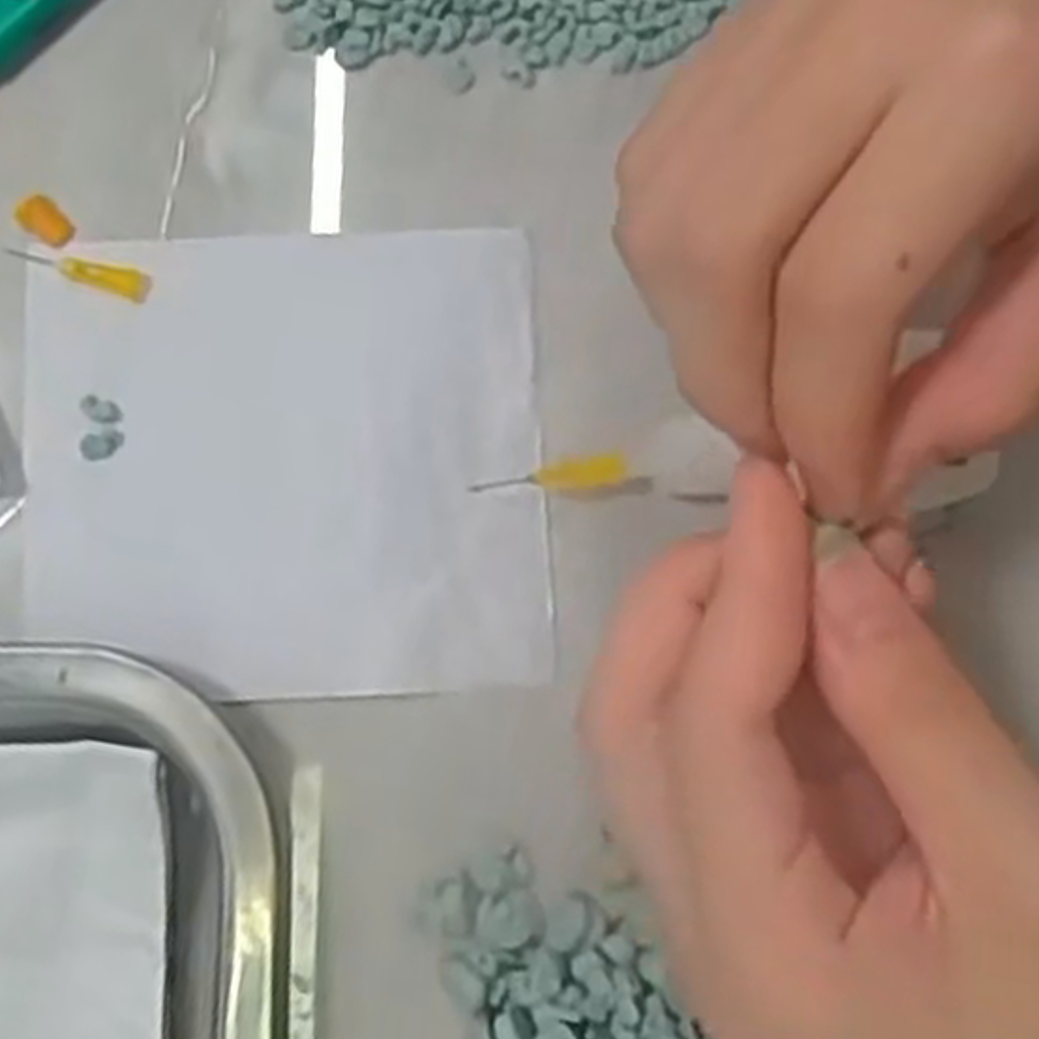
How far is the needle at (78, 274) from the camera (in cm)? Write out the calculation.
Edges: (21, 254), (151, 290)
Physical size ≈ 2.9 cm
Size in pixels = √((151 − 21)² + (290 − 254)²) = 135 px
Focal length ≈ 1470 px
Distance = focal length × physical size ÷ size in pixels = 1470 × 2.9 ÷ 135 = 31.6 cm
